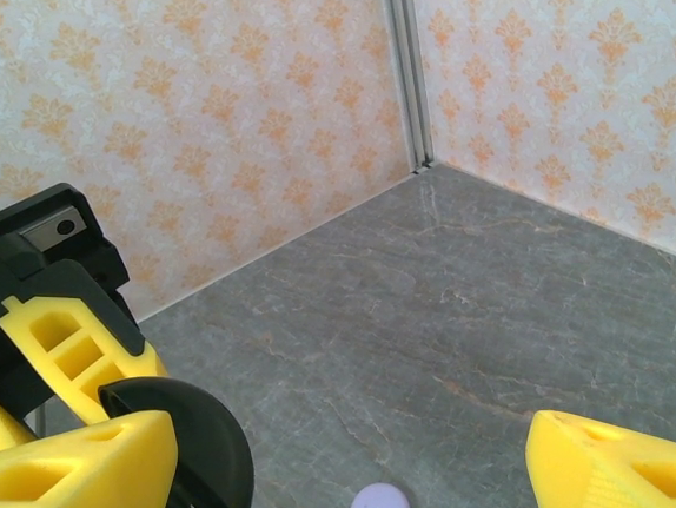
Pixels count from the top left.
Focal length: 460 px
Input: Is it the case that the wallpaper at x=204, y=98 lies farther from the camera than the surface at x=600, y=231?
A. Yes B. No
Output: A.
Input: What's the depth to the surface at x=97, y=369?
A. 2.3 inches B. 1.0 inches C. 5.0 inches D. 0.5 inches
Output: C.
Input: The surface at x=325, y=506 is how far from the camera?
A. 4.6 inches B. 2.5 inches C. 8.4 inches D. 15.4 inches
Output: D.
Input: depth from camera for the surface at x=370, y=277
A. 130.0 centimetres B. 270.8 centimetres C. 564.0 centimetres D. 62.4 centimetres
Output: D.
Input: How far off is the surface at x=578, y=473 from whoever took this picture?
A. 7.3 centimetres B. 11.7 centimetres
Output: A.
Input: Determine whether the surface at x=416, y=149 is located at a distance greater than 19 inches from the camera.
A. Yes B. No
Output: A.
